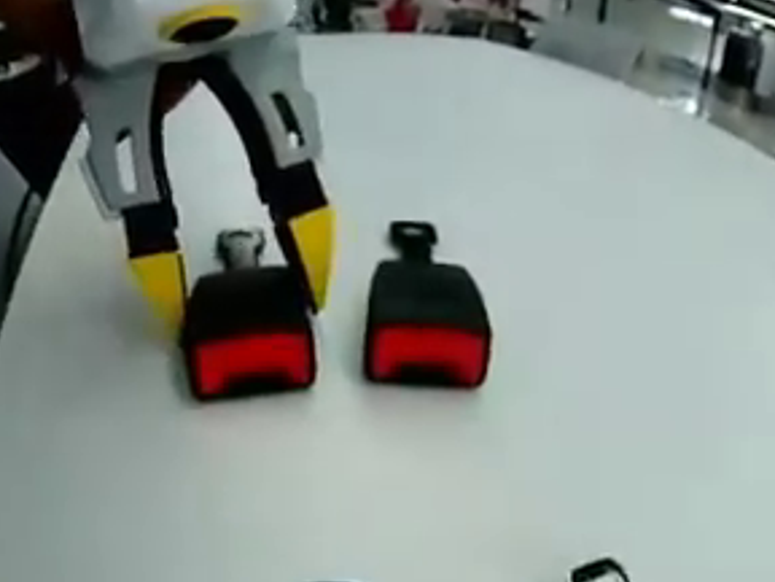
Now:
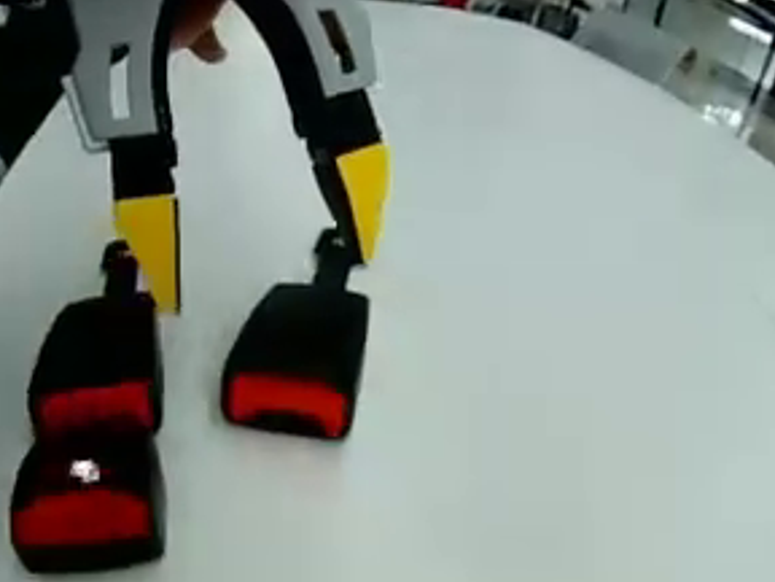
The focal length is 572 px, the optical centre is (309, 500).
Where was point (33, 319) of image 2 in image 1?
[115, 326]
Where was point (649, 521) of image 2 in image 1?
[729, 442]
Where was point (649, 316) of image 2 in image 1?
[675, 280]
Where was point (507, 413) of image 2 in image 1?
[591, 366]
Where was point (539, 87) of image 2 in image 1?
[514, 97]
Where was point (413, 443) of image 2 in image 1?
[523, 396]
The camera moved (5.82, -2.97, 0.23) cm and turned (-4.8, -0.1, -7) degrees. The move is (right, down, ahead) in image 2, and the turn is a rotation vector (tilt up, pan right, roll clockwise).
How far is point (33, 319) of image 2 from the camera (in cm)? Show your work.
In image 1: (115, 326)
Lens distortion: too large to triangulate
Depth ≈ 26.5 cm
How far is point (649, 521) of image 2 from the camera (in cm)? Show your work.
In image 1: (729, 442)
Lens distortion: too large to triangulate
Depth ≈ 21.2 cm
